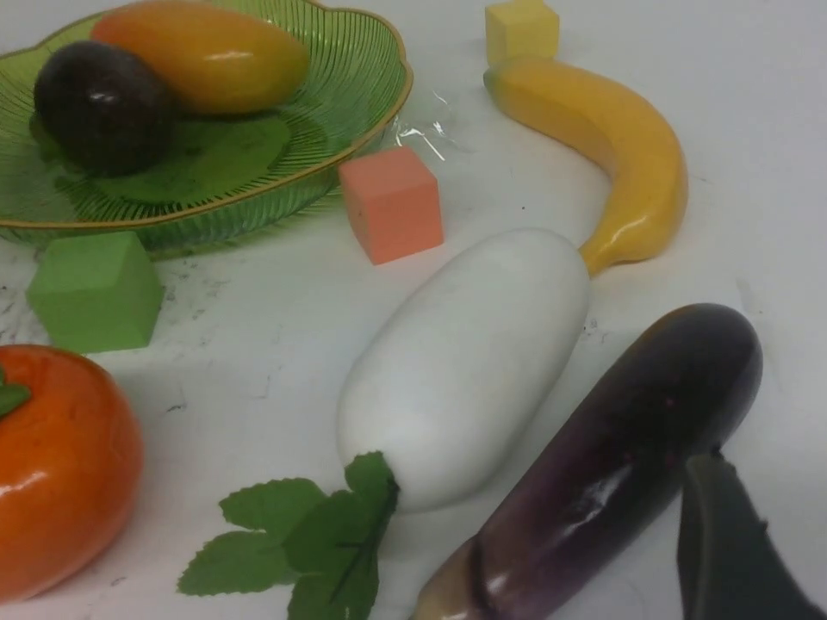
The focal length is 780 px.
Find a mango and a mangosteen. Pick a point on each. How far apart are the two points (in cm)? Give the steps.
Mango: pixel (198, 56), depth ≈ 39.7 cm
Mangosteen: pixel (98, 104), depth ≈ 37.4 cm
Difference across the image ≈ 5.0 cm
Depth difference = 39.7 − 37.4 = 2.3 cm
Total distance = √(difference across the image² + depth difference²) = √(5.0² + 2.3²) = 5.5 cm
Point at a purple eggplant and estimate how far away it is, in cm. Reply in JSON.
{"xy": [612, 466], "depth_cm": 22.3}
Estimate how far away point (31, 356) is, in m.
0.236
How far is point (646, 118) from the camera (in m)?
0.364
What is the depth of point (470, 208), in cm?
38.1
